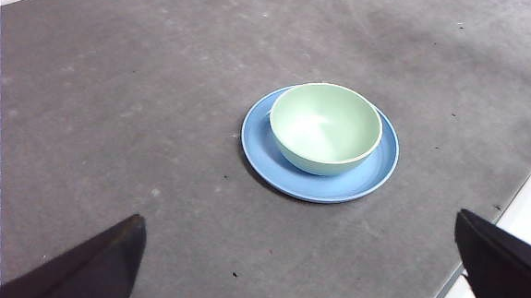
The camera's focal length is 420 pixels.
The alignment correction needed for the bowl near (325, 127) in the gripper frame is 3.0cm to the right and 13.2cm down.
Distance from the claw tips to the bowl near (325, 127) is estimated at 44.3cm.
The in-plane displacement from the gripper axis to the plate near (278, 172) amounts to 3.0cm to the left and 16.3cm down.
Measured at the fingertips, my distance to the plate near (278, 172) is 38.6cm.
